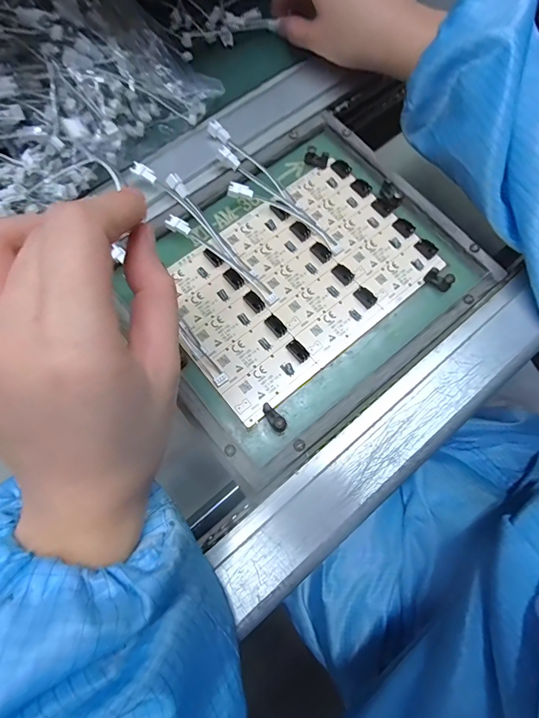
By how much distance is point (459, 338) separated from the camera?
0.267 m

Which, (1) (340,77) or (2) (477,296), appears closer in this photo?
(2) (477,296)

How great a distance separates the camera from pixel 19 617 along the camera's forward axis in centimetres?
12.4

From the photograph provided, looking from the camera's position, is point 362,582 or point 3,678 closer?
point 3,678

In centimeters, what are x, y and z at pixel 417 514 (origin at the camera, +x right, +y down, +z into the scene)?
(16.8, 17.6, 43.0)

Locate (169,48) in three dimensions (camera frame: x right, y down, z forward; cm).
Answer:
(-8.6, -26.8, 32.6)

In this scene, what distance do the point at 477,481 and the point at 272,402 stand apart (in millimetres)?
331

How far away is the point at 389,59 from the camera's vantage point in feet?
0.954

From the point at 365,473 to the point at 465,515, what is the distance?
10.52 inches

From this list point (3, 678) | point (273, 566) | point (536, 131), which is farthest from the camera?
point (536, 131)

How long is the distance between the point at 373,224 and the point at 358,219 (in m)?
0.012

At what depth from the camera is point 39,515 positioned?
147 millimetres

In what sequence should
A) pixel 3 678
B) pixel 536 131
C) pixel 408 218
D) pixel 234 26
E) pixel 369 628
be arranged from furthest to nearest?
pixel 369 628, pixel 234 26, pixel 408 218, pixel 536 131, pixel 3 678

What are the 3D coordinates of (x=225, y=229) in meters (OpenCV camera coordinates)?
(-0.034, -0.101, 0.295)

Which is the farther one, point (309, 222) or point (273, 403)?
point (309, 222)

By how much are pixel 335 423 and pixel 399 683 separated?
6.60 inches

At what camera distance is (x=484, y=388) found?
9.96 inches

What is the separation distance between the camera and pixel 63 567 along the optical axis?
0.457 ft

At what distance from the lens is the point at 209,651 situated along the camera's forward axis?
0.180 meters

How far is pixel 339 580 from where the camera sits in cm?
39.3

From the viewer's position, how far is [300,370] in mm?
264

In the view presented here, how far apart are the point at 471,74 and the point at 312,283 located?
169 mm

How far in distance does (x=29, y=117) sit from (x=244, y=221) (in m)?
0.163
